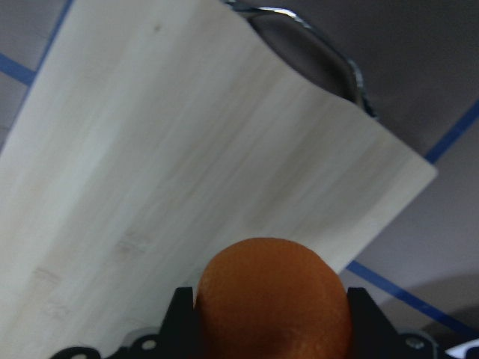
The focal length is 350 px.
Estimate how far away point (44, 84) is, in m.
0.197
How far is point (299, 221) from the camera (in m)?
0.225
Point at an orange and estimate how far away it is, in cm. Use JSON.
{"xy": [272, 301], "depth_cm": 13.4}
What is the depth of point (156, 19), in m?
0.187
